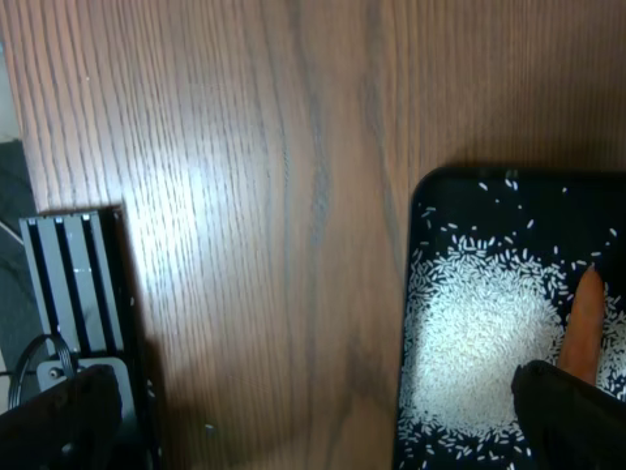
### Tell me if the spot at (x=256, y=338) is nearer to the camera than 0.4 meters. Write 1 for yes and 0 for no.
1

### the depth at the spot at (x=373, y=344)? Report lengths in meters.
0.319 meters.

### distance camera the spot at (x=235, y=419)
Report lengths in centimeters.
33.8 centimeters.

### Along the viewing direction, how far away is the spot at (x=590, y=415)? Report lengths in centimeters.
6.8 centimeters.

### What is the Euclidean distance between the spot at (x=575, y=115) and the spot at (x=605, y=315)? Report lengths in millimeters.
143 millimeters.

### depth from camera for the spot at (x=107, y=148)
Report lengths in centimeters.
30.3 centimeters.

